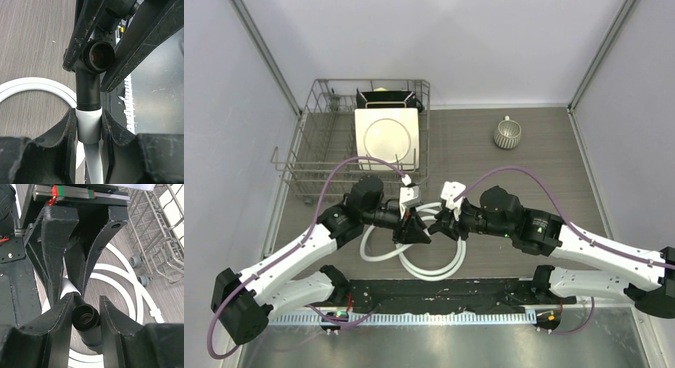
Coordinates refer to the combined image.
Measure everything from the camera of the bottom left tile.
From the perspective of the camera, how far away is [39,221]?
122 mm

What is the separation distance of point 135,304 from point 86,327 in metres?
0.287

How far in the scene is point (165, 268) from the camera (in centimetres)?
43.1

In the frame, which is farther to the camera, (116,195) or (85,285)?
(85,285)

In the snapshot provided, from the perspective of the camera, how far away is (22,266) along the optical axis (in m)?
0.410

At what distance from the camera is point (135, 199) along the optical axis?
0.496m

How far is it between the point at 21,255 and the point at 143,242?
321mm

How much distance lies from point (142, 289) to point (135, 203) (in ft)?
0.886

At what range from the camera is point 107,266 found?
39.6 centimetres

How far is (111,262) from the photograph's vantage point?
42.8cm

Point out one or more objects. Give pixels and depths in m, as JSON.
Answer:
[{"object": "fitting", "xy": [88, 323], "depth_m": 0.128}]

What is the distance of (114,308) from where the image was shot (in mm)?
106

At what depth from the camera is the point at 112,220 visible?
124mm

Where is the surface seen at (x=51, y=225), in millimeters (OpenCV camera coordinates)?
(-26, -33, 107)

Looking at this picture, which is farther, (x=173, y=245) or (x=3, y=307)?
(x=173, y=245)

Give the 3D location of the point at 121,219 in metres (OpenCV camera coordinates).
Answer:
(0.023, -0.044, 0.128)

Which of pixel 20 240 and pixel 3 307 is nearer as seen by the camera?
pixel 3 307

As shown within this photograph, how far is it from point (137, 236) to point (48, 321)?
1.068 feet
